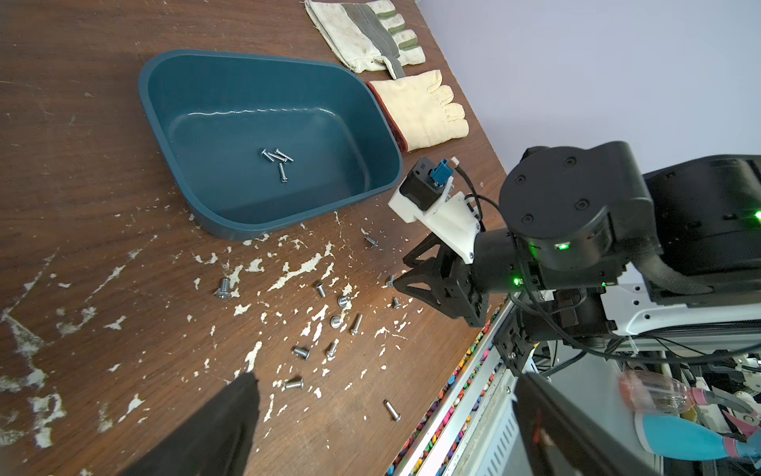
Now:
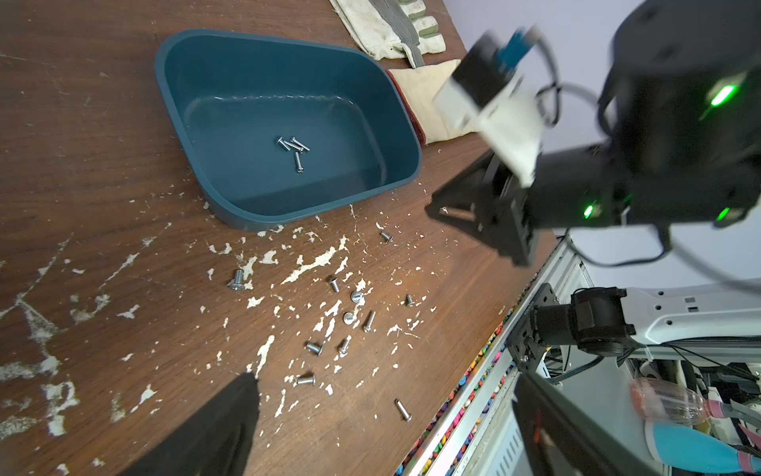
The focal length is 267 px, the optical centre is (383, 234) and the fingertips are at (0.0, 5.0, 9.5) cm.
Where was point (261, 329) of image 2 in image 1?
[249, 335]
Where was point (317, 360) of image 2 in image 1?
[305, 364]
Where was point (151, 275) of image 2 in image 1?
[137, 287]
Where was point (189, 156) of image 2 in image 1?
[173, 170]
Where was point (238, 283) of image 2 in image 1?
[224, 291]
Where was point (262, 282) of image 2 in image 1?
[248, 290]
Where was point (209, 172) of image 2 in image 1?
[194, 185]
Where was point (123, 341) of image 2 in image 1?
[110, 352]
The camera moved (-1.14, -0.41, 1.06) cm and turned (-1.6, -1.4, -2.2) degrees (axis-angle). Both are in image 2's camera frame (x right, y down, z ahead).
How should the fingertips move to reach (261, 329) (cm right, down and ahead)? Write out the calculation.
Same point in image 1: (249, 335)
Lens distortion: small
With the camera's turn undone = (249, 335) rotated by (1.6, 1.4, 2.2) degrees = (255, 320)
Parallax in y = 320 − 329 = -9 px, too small to triangulate
Depth ≈ 24.2 cm
Right of the camera ≈ -11.0 cm
Down from the camera ≈ 8.0 cm
From the fingertips = (right, down, depth) − fingertips = (-11.0, 8.0, 24.2) − (0.0, 5.0, 9.5) = (-11.0, 3.0, 14.7) cm
If I closed now, would that point be between the fingertips? no
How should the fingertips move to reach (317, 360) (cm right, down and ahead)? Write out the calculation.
Same point in image 1: (305, 364)
Lens distortion: small
With the camera's turn undone = (305, 364) rotated by (1.6, 1.4, 2.2) degrees = (308, 351)
Parallax in x = 308 − 317 = -9 px, too small to triangulate
Depth ≈ 26.3 cm
Right of the camera ≈ -6.5 cm
Down from the camera ≈ 11.6 cm
From the fingertips = (right, down, depth) − fingertips = (-6.5, 11.6, 26.3) − (0.0, 5.0, 9.5) = (-6.5, 6.6, 16.8) cm
If I closed now, would that point be between the fingertips? no
